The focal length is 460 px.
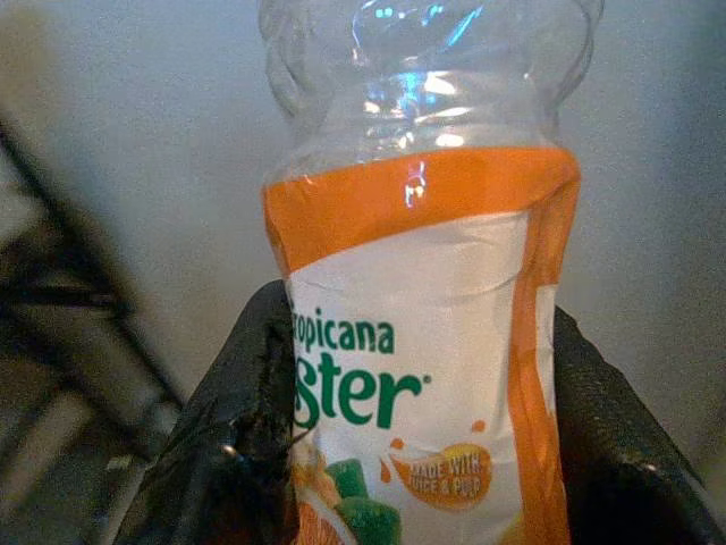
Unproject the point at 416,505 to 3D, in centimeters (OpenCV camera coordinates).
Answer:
(0.7, 3.2, 6.1)

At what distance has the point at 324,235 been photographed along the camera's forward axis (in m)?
0.063

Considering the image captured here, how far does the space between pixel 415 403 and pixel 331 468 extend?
1.6 cm

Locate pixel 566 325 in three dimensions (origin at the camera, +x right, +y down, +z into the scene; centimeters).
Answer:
(3.5, 1.0, 7.8)

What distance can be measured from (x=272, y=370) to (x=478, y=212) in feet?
0.126

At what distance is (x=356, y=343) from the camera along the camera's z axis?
62mm

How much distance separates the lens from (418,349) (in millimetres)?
60

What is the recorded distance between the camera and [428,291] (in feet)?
0.197

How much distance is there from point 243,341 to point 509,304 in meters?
0.042

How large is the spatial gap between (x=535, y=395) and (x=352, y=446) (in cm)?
2.6

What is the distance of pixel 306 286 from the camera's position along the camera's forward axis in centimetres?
6.5

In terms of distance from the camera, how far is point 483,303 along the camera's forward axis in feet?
0.199

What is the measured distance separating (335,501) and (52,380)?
92.7 cm

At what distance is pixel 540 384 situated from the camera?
63 mm

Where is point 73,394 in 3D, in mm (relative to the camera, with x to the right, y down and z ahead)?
(-523, 231, 822)

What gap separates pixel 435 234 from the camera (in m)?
0.059

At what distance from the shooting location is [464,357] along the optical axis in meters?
0.060

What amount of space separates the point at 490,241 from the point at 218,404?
44 mm
